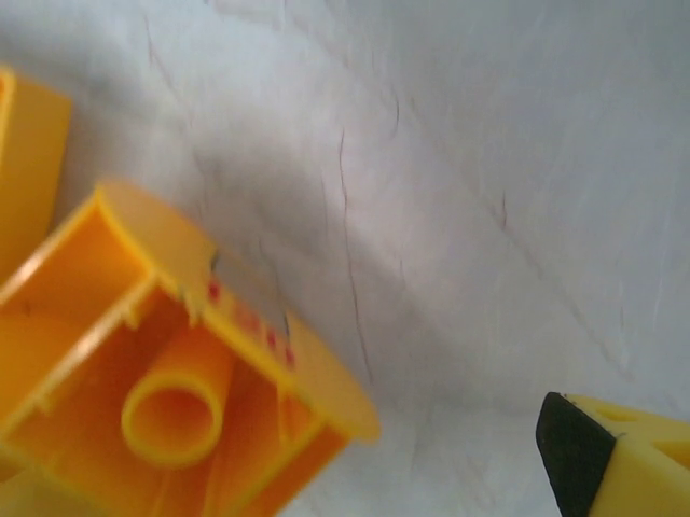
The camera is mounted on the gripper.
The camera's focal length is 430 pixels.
[request] What's the fingertip-to-target distance if the target is the upturned orange brick @ (162, 388), in centimetres? Round it.
[reply] Approx. 5 cm.
